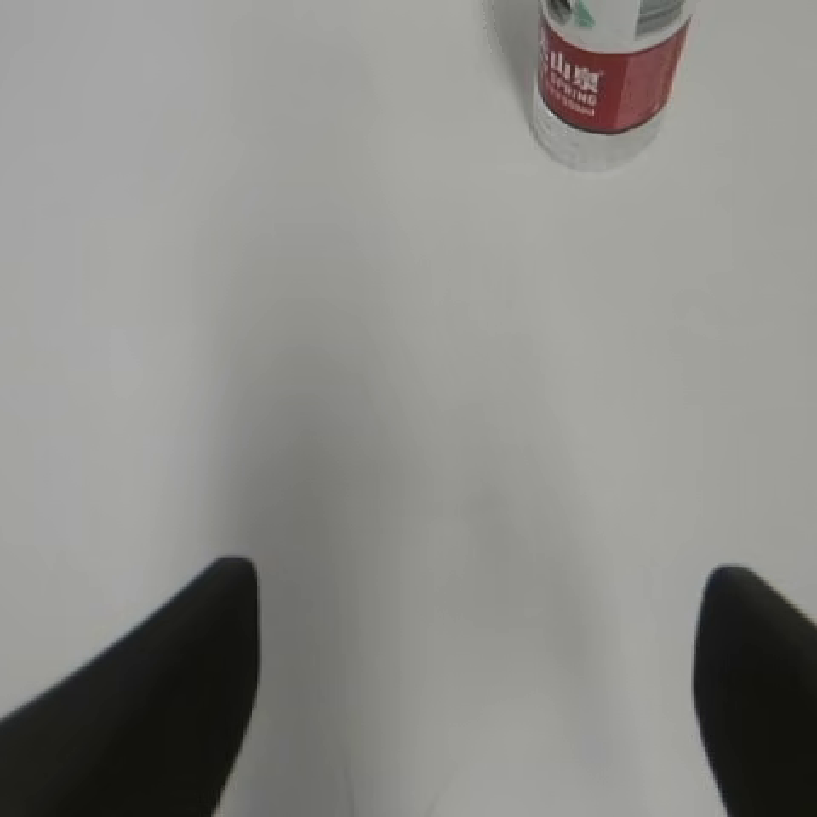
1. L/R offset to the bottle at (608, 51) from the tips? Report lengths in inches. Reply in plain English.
Seen from the wrist camera, the bottle at (608, 51) is offset from the fingertips by 2.0 inches right.
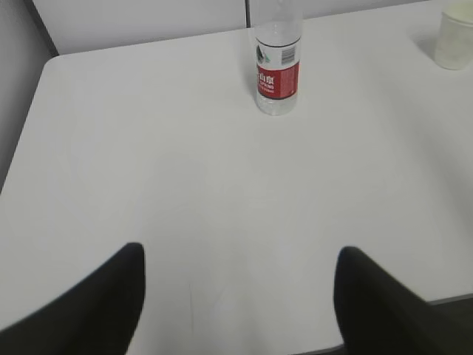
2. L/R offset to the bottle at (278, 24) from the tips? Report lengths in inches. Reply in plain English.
Seen from the wrist camera, the bottle at (278, 24) is offset from the fingertips by 1.8 inches right.
